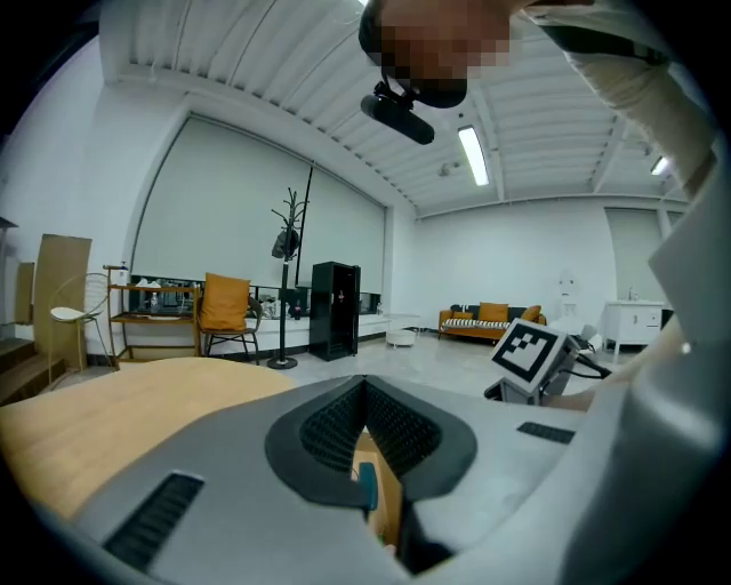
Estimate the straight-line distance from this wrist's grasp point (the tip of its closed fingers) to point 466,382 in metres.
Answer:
1.669

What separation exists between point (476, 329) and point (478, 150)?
2.572 meters

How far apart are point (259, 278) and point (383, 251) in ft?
7.540

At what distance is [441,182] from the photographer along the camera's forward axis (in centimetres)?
276.1

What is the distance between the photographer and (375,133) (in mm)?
1879

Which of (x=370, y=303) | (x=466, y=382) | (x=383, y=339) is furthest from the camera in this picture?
(x=370, y=303)

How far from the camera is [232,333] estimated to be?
3.555 feet

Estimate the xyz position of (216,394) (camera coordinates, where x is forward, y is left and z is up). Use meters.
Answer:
(0.295, 0.340, -0.236)

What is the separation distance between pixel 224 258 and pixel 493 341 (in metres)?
3.974

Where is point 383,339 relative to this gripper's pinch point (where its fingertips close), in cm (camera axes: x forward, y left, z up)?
(278.6, -31.4, -75.5)

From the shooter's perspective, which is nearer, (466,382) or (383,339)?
(466,382)

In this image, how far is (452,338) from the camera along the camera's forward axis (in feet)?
10.153

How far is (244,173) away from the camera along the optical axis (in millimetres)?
1484

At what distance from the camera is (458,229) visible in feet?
11.069

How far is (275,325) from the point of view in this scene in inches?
68.07

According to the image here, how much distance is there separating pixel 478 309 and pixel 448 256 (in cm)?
125.8

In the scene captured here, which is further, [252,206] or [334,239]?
[334,239]

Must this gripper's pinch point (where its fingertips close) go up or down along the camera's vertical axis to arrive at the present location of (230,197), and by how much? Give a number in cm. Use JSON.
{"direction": "up", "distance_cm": 104.3}

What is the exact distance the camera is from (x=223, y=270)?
4.705 ft

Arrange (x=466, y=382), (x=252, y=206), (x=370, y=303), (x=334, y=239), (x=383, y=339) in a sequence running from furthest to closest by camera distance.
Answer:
(x=370, y=303) > (x=383, y=339) > (x=334, y=239) > (x=252, y=206) > (x=466, y=382)

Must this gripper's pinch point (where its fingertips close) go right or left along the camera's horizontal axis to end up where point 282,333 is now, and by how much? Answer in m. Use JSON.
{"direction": "left", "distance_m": 0.783}

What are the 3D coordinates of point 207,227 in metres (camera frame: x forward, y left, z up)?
(1.287, 1.509, 0.622)

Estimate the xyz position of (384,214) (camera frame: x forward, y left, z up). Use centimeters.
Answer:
(335.7, -40.8, 159.2)

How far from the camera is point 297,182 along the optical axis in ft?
6.473

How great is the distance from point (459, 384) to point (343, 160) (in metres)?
3.057

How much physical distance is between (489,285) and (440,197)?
2069mm

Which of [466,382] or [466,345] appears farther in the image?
[466,345]
